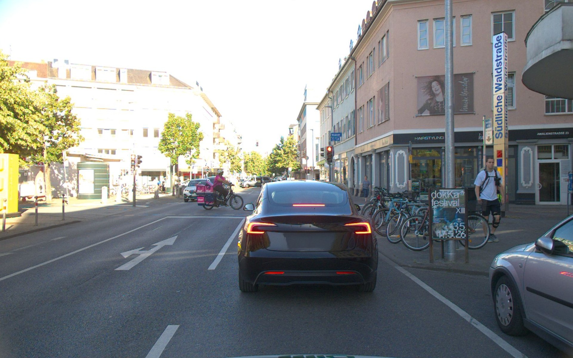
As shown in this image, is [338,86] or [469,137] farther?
[338,86]

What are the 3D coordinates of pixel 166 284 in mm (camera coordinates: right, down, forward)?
(-1789, 1489, 6942)

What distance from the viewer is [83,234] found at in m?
14.3

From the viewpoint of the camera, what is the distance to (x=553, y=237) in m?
4.02

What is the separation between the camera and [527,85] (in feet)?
40.4

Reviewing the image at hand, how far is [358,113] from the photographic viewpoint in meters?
39.1

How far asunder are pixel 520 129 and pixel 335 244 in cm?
2292

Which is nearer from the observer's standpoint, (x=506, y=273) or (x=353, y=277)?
(x=506, y=273)

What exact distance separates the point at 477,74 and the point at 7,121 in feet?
74.6

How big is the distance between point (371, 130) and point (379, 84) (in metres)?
3.72

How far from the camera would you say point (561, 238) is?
404 centimetres

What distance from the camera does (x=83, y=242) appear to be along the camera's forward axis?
12.2 m

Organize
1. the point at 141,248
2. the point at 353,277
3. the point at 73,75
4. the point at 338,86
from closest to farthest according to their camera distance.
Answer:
the point at 353,277 → the point at 141,248 → the point at 338,86 → the point at 73,75

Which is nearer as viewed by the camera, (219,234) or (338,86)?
(219,234)

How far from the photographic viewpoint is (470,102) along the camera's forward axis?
26.1m

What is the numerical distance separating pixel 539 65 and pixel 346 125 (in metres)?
35.0

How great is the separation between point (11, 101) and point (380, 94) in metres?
20.5

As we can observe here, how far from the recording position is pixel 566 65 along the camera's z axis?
10.2 metres

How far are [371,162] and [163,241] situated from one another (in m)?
25.4

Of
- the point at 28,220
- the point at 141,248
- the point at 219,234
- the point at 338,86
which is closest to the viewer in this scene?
the point at 141,248

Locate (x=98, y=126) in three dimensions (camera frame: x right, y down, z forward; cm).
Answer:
(-3135, -765, 7822)

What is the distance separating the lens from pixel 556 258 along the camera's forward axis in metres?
4.06

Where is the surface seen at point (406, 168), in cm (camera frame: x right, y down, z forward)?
(648, -42, 2713)
